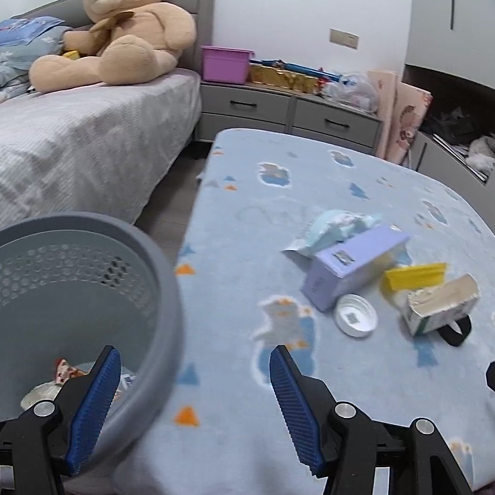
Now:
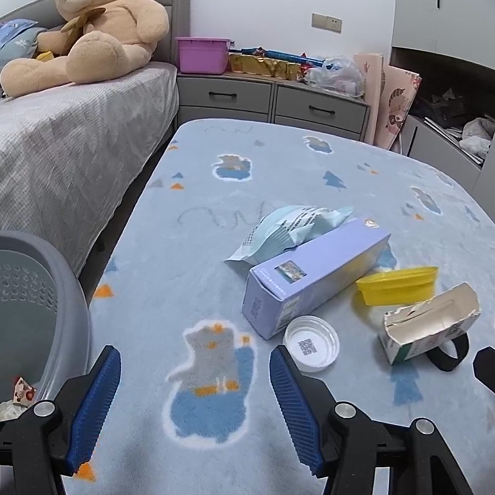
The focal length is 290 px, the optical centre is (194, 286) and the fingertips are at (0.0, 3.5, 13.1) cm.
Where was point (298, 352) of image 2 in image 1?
[346, 321]
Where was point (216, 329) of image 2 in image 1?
[284, 302]
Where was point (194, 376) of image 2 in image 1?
[273, 336]
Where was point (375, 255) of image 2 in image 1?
[395, 254]
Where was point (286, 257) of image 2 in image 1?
[339, 248]
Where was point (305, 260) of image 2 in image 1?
[352, 251]
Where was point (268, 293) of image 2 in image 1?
[330, 272]
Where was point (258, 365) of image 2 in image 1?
[319, 331]
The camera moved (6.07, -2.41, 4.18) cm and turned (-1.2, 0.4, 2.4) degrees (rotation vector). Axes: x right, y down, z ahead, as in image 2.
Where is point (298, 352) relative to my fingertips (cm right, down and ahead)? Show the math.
Match in image 1: (346, 321)
Lens distortion: too large to triangulate
Depth by eye ≈ 18.5 cm
Right of the camera ≈ 7.1 cm
Down from the camera ≈ 4.5 cm
From the fingertips = (right, down, depth) - fingertips = (7.1, 4.5, 18.5) - (0.0, 3.5, 13.1) = (7.1, 1.0, 5.4) cm
Would the fingertips close on that exact spot? no
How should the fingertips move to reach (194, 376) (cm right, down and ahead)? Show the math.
Match in image 1: (273, 336)
Lens distortion: small
With the camera's turn undone = (273, 336) rotated by (1.2, -0.4, -2.4) degrees = (272, 326)
Disparity in x = 272 - 194 = 78 px
Pixels from centre = 272 - 194 = 78 px
Depth = (focal length * move right - pixels from centre * move ahead) / disparity = (290 * 6.07 - 78 * 4.18) / 78 = (1760.3 - 326.04) / 78 = 1434.26 / 78 = 18.4 cm
Right of the camera ≈ 0.0 cm
Down from the camera ≈ 5.9 cm
From the fingertips = (right, down, depth) - fingertips = (0.0, 5.9, 18.4) - (0.0, 3.5, 13.1) = (0.0, 2.4, 5.3) cm
Would the fingertips close on that exact spot? no
